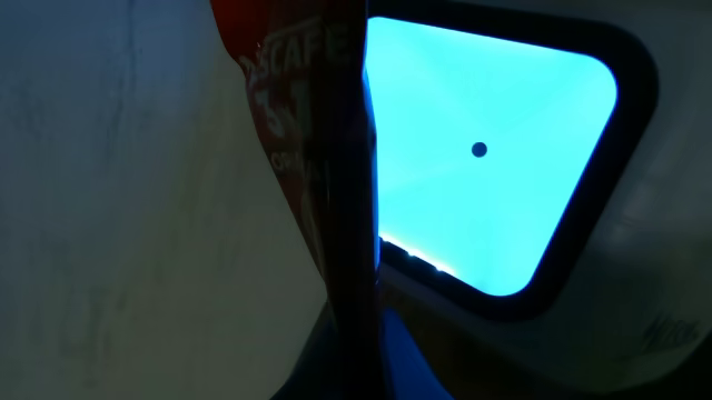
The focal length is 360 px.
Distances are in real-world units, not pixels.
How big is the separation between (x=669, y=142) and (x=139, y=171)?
0.582 ft

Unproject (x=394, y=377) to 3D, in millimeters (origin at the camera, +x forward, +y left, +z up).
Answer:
(62, -6, -30)

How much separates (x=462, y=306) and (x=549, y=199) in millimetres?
36

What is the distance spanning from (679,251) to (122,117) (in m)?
0.178

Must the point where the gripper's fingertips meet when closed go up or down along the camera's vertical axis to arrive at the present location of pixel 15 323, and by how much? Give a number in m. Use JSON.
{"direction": "down", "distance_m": 0.024}

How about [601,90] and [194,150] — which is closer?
[601,90]

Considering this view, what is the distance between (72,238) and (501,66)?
0.182 metres

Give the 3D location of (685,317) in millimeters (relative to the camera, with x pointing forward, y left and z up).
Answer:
(84, -77, -27)

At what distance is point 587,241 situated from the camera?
0.271ft

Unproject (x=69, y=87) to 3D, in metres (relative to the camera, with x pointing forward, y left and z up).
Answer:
(0.125, 0.102, 0.040)

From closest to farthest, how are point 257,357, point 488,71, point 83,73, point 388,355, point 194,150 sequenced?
point 388,355 → point 488,71 → point 83,73 → point 194,150 → point 257,357

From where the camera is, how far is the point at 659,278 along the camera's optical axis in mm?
81

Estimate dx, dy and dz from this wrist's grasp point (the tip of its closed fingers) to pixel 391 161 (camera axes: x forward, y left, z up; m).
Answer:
(0.015, -0.011, 0.046)

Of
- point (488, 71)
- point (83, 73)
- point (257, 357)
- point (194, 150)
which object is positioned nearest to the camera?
point (488, 71)

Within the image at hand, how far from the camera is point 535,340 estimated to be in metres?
0.091

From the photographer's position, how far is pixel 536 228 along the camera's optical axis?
8.9 centimetres

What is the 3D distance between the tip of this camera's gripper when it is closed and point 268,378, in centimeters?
25.5

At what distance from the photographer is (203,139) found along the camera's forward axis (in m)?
0.158

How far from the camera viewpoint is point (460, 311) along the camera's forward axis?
0.099m

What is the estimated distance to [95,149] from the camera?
0.141 m

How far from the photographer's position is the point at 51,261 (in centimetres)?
15.9

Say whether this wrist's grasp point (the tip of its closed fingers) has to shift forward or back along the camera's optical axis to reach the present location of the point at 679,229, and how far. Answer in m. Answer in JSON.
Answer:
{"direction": "back", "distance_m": 0.018}

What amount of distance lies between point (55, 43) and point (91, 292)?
12.0 cm

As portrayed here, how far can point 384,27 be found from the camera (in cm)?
10.4

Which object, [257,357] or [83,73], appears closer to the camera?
[83,73]

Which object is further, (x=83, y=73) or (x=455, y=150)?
(x=83, y=73)
